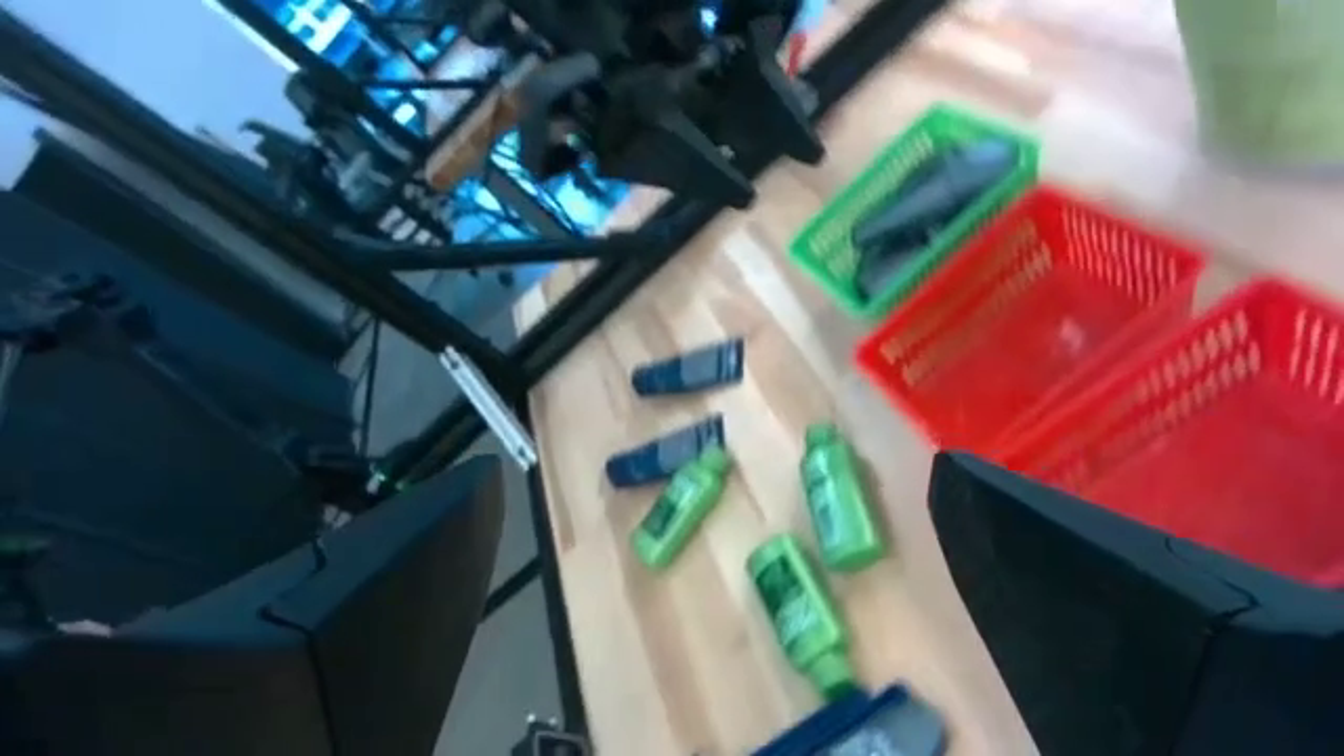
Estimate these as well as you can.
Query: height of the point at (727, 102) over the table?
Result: It's 21.0 centimeters up.
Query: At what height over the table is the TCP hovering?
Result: The drop is 30.0 centimeters.
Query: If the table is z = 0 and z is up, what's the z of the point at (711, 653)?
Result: It's 0.0 centimeters up.
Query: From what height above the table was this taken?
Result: The camera is at 38.2 centimeters.
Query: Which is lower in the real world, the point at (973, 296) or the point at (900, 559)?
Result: The point at (900, 559) is lower.
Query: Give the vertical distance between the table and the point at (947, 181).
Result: Its height is 7.0 centimeters.
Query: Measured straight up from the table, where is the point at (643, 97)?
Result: It's 26.5 centimeters up.
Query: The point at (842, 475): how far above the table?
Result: Its height is 2.4 centimeters.
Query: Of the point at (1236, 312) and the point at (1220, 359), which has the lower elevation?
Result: The point at (1220, 359) is lower.
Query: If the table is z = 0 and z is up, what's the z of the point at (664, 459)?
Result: It's 1.6 centimeters up.
